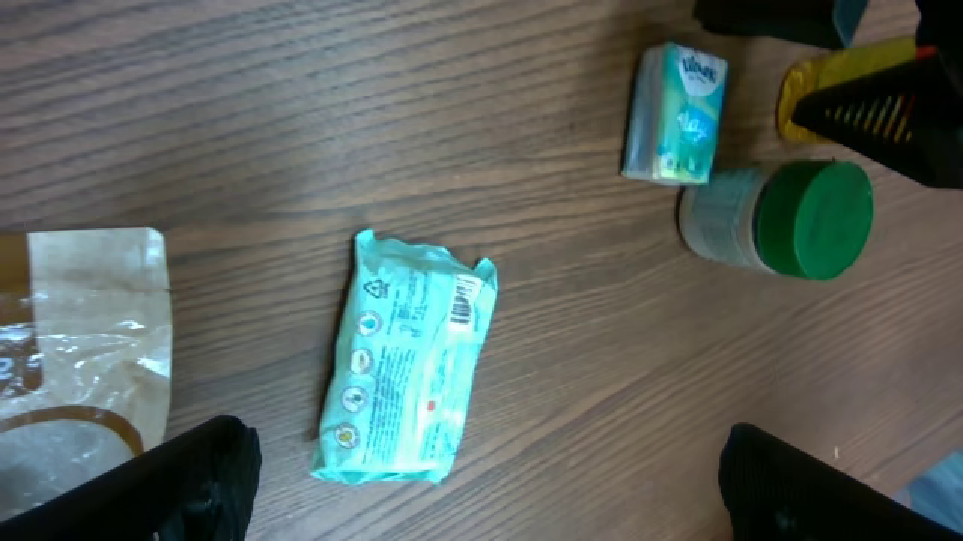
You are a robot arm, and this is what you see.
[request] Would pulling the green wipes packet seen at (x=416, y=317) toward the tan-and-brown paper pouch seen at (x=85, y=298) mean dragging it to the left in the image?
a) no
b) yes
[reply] b)
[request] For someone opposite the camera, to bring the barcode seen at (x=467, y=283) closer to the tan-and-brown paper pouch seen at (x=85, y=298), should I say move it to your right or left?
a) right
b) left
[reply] a)
